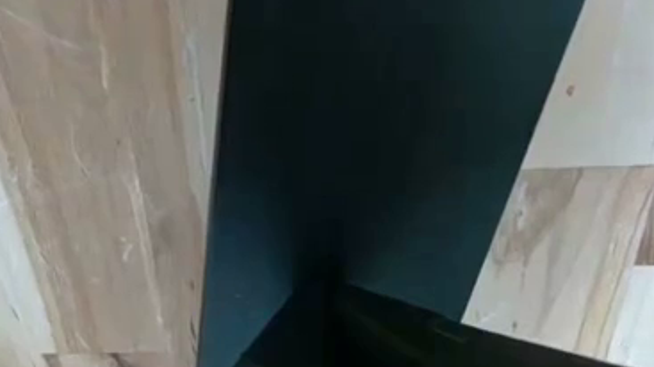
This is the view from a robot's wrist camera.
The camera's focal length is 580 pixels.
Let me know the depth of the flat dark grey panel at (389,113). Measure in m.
0.098 m
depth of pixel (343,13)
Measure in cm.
9.1 cm
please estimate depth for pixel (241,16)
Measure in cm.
9.1 cm
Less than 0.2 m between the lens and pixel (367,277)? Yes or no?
yes
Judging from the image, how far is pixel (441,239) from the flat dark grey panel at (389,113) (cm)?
2.7 cm
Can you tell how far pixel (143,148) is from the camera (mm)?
146 mm
